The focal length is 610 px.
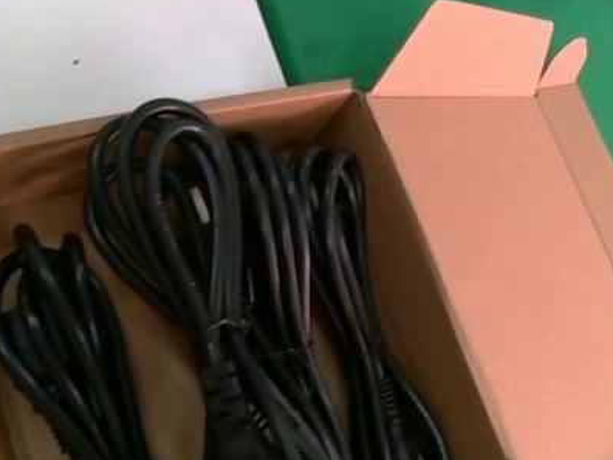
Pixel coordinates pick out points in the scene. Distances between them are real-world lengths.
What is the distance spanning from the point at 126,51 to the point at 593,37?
0.347 m

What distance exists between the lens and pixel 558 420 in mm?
284

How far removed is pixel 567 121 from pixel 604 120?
49 mm

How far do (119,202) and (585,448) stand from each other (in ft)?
0.806

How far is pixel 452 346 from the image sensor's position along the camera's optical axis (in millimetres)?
265

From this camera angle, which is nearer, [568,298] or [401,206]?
[401,206]

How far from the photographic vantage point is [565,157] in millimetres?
389

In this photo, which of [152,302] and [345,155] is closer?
[152,302]

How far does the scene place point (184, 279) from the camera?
0.207 meters

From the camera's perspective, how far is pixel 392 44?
36.7cm

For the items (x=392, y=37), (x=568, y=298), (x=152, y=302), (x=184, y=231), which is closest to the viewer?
(x=152, y=302)

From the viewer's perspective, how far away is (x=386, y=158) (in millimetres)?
278

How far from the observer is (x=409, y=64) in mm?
289

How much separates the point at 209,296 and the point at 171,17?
0.544ft

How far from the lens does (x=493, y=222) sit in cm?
31.1

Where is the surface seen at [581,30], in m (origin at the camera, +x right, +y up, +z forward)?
(0.204, 0.148, 0.453)

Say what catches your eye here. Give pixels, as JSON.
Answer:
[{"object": "cables", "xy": [237, 364]}]

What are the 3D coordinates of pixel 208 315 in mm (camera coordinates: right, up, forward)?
(-34, -29, 209)
